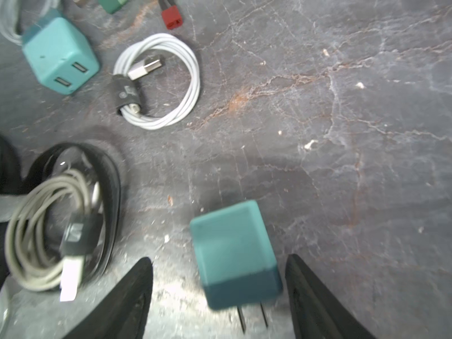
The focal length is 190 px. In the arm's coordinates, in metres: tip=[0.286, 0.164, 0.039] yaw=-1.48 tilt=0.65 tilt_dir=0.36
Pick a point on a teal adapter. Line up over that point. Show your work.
Teal adapter: pixel (234, 252)
Where the gripper would land: (219, 269)
Error right in the image ~ 0.008 m
Error up in the image ~ 0.008 m
Image right, in the arm's axes = (cos(yaw), sin(yaw)) = (cos(-1.48), sin(-1.48)) = (0.091, -0.996)
Image up, in the arm's axes = (-sin(yaw), cos(yaw)) = (0.996, 0.091)
Move = error right * image right + error up * image up = 0.008 * (0.091, -0.996) + 0.008 * (0.996, 0.091) = (0.009, -0.007) m
New position = tip + move = (0.286, 0.164) + (0.009, -0.007) = (0.295, 0.157) m
Distance to move = sqrt(0.009**2 + (-0.007)**2) = 0.011 m
Lined up already (within 0.02 m)? 0.011 < 0.02, so yes
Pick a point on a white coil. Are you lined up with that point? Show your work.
White coil: pixel (192, 88)
Where the gripper would land: (219, 269)
Error right in the image ~ -0.022 m
Error up in the image ~ 0.106 m
Image right, in the arm's axes = (cos(yaw), sin(yaw)) = (cos(-1.48), sin(-1.48)) = (0.091, -0.996)
Image up, in the arm's axes = (-sin(yaw), cos(yaw)) = (0.996, 0.091)
Move = error right * image right + error up * image up = -0.022 * (0.091, -0.996) + 0.106 * (0.996, 0.091) = (0.104, 0.032) m
New position = tip + move = (0.286, 0.164) + (0.104, 0.032) = (0.390, 0.196) m
Distance to move = sqrt(0.104**2 + 0.032**2) = 0.109 m
Lined up (within 0.02 m)? 0.109 >= 0.02, so no
